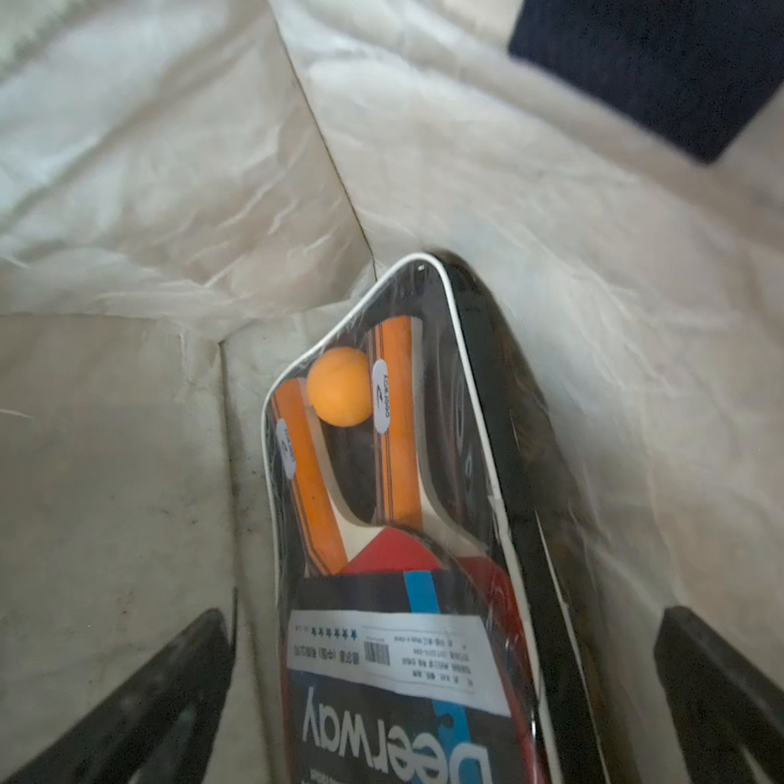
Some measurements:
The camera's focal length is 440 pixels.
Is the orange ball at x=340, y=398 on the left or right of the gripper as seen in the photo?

left

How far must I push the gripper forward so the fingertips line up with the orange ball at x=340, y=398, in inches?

4.2

